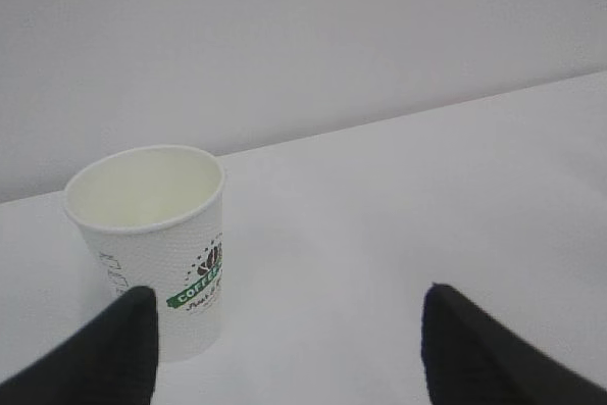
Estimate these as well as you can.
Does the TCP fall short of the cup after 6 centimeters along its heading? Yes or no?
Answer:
Yes.
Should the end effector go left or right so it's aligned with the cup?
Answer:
Relative to the gripper, the cup is on the left.
